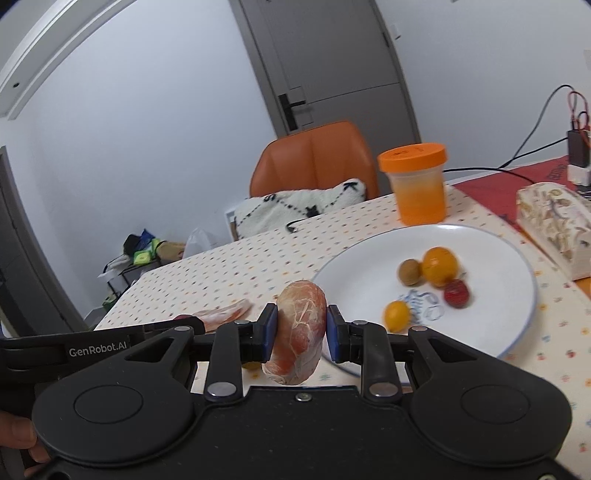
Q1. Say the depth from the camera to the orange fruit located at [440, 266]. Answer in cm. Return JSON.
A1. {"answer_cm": 23.0}

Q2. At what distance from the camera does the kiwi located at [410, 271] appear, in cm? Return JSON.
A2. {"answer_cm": 25.4}

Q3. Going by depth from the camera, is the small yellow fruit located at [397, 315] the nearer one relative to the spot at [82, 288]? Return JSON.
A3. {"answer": true}

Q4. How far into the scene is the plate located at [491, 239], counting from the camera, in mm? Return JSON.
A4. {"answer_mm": 225}

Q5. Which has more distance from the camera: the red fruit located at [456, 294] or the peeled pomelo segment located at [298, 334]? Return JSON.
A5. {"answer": "red fruit"}

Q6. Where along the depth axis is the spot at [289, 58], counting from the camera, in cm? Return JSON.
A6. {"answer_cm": 138.7}

